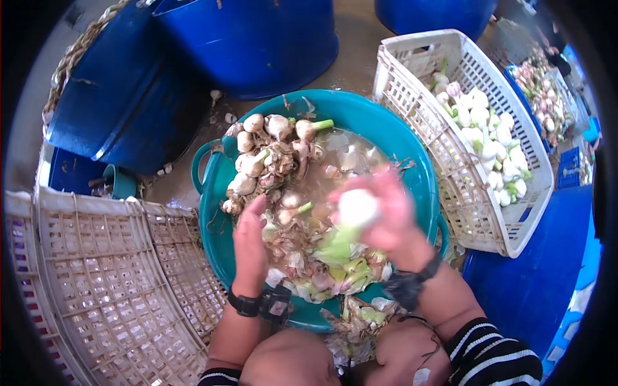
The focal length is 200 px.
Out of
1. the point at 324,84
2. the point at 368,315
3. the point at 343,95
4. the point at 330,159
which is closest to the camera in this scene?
the point at 368,315

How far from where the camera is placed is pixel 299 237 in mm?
474

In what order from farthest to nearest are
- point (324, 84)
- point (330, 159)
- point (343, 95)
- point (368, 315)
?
point (324, 84)
point (330, 159)
point (343, 95)
point (368, 315)

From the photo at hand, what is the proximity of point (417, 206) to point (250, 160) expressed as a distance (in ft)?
1.287

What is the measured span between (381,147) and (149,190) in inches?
36.71

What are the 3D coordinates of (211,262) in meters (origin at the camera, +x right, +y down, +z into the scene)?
(-0.224, 0.159, 0.412)

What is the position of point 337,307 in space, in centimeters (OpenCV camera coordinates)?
(7.4, 26.5, 41.1)

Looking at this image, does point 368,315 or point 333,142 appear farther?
point 333,142

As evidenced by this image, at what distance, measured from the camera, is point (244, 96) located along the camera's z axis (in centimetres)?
66.6

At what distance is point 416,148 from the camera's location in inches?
15.41

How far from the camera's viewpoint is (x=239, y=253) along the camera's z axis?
26.6 centimetres

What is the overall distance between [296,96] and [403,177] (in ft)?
1.096

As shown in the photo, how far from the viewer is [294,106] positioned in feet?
1.513

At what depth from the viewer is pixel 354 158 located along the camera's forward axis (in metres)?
0.495

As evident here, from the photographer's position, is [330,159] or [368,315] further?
[330,159]

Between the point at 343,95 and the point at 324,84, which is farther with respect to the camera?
the point at 324,84

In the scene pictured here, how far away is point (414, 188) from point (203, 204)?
0.511 meters

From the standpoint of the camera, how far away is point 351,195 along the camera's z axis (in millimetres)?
231

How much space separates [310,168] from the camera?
0.496 meters

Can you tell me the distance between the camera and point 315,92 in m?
0.438

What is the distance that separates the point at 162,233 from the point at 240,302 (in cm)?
35.9

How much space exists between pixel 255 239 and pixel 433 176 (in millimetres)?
385

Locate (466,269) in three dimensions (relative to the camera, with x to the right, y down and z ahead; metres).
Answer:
(0.537, 0.247, 0.460)
